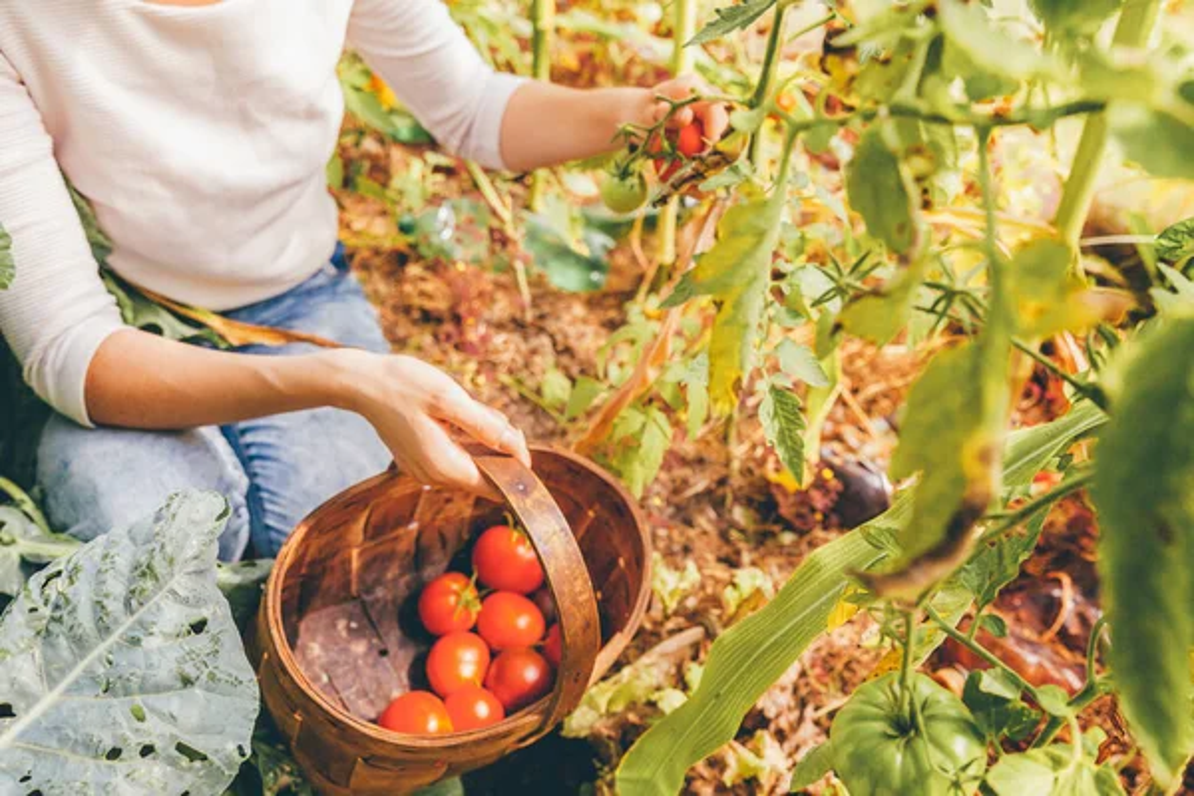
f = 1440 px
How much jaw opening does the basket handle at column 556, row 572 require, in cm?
2.8 cm
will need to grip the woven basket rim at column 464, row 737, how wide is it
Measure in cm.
27.4 cm
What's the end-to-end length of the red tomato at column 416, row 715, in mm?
57 mm
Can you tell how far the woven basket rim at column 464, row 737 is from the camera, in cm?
102.8 cm
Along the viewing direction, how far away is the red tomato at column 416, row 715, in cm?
118.2 cm
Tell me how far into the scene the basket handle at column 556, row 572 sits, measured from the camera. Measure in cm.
101.4 cm
